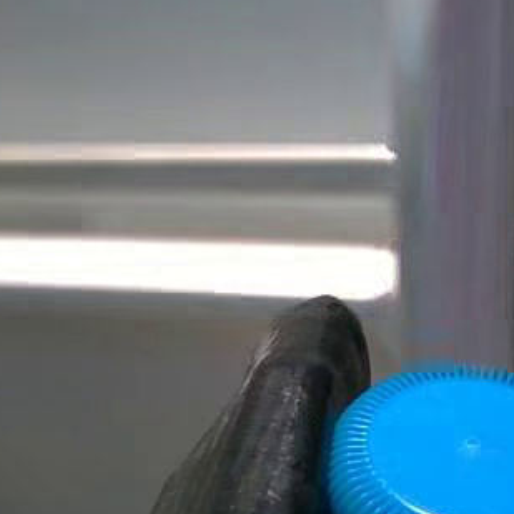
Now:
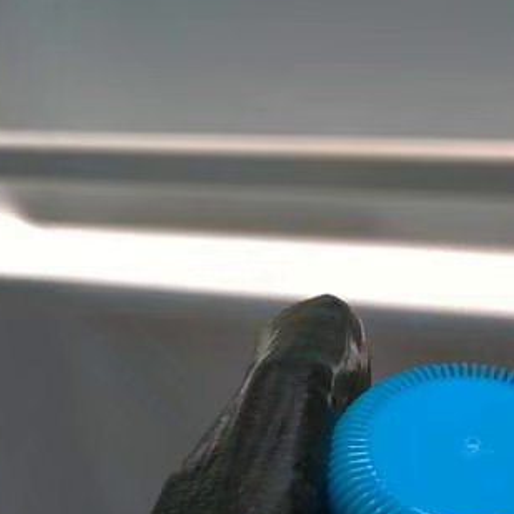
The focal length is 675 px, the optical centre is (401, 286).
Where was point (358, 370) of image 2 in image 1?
on the gripper
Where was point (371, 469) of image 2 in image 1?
moved
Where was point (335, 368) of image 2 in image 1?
on the gripper
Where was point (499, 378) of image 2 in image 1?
on the gripper
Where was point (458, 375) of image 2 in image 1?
on the gripper
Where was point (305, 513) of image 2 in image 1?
on the gripper
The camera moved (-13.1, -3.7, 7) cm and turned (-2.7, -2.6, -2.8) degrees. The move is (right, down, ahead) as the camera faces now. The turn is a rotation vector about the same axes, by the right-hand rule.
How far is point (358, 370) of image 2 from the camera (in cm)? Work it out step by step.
In image 1: it moves with the camera, so can't triangulate
Depth by eye ≈ 8.6 cm
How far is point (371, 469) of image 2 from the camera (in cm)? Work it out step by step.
In image 1: it moved, so can't triangulate
Depth by eye ≈ 6.6 cm
